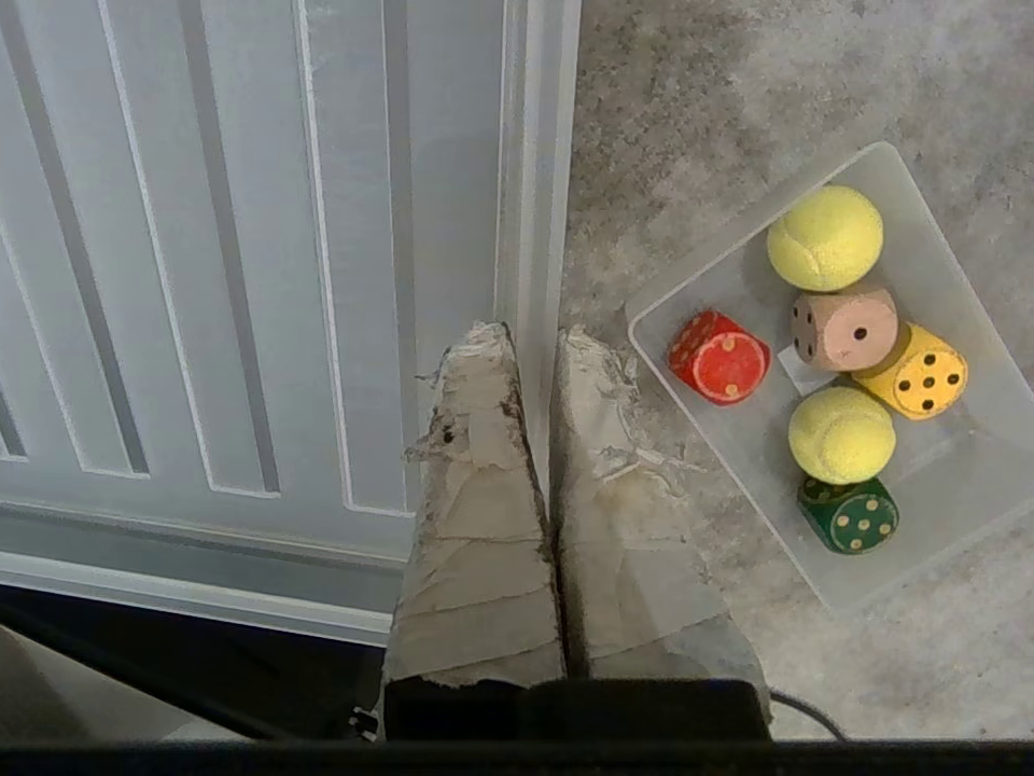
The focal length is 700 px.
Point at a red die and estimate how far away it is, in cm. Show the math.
Position in the image: (720, 357)
Edges: (680, 332), (756, 385)
Size in pixels = sqrt((756 - 680)^2 + (385 - 332)^2) = 93 px
Actual size ≈ 5.8 cm
Depth = focal length * actual size / size in pixels = 700 * 5.8 / 93 = 43.7 cm
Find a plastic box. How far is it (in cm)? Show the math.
Position in the image: (982, 465)
Edges: (745, 212), (942, 557)
Size in pixels = sqrt((942 - 745)^2 + (557 - 212)^2) = 397 px
Actual size ≈ 26.3 cm
Depth = focal length * actual size / size in pixels = 700 * 26.3 / 397 = 46.4 cm
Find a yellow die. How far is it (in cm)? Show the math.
Position in the image: (916, 380)
Edges: (889, 404), (942, 340)
Size in pixels = sqrt((942 - 889)^2 + (404 - 340)^2) = 83 px
Actual size ≈ 5.0 cm
Depth = focal length * actual size / size in pixels = 700 * 5.0 / 83 = 42.2 cm
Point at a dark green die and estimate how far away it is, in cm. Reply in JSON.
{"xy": [849, 510], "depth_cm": 47.3}
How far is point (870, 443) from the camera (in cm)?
44.8
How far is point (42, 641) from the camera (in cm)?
28.0
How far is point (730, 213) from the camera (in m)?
0.461
